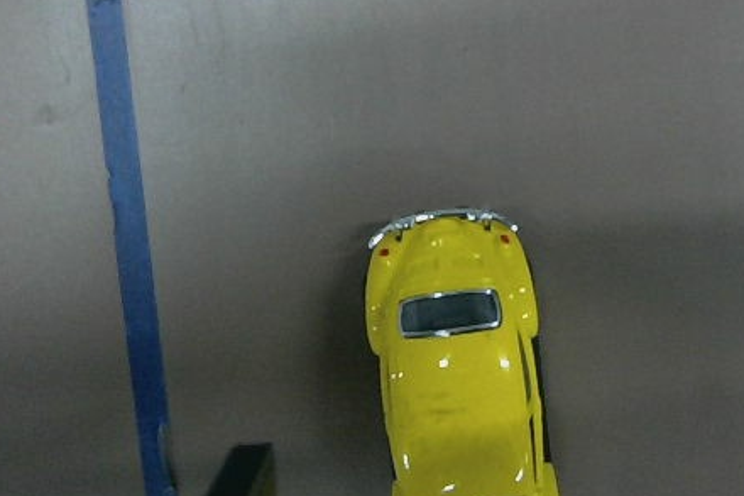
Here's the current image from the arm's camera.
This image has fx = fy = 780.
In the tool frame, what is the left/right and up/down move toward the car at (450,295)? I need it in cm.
1.1 left, 2.5 up
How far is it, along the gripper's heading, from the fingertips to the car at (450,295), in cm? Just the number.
4.0
